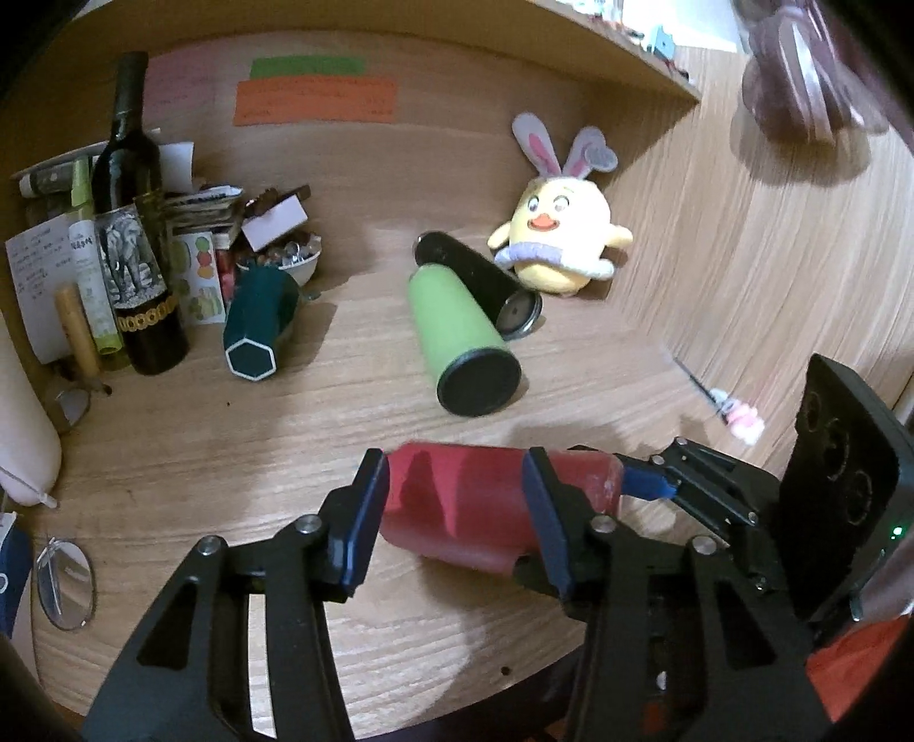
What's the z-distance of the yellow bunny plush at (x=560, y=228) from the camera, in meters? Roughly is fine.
About 0.44 m.

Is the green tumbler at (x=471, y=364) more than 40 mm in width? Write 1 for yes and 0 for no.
1

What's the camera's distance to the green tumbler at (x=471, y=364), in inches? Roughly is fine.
It's roughly 10 in from the lens.

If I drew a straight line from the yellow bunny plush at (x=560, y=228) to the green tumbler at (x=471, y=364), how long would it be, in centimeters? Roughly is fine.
I'd say 30 cm.

